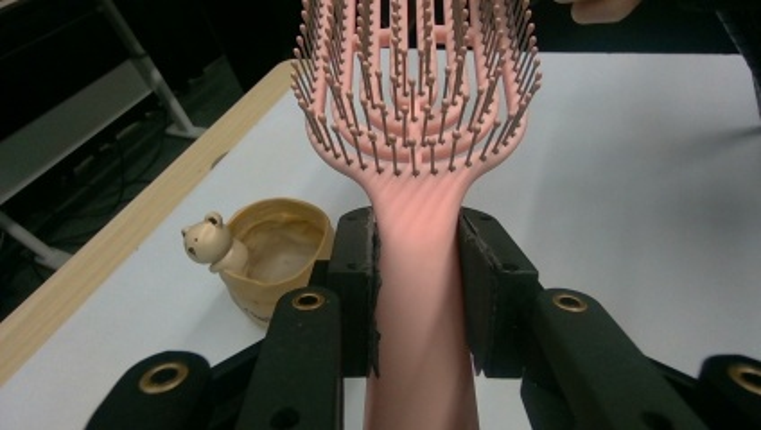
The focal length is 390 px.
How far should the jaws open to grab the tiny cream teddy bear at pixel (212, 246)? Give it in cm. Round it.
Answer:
2cm wide.
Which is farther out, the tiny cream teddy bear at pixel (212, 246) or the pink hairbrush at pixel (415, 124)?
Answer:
Probably the tiny cream teddy bear.
